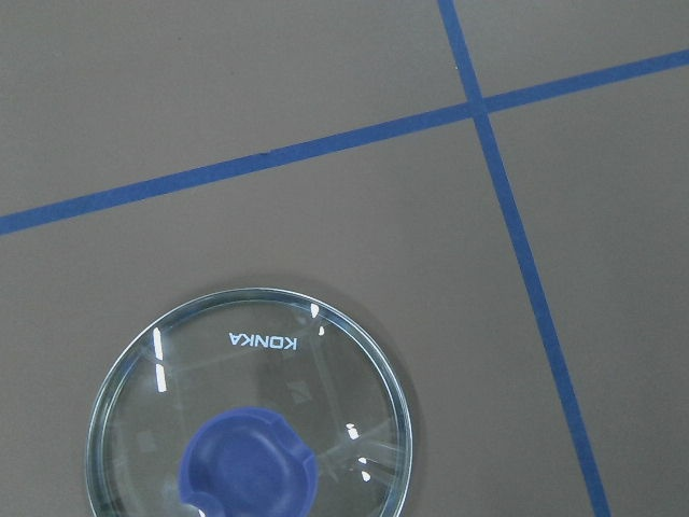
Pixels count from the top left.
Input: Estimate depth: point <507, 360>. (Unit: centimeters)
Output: 30.1
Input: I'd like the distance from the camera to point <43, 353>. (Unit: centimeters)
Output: 27.3
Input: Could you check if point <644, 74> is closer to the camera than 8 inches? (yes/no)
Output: No
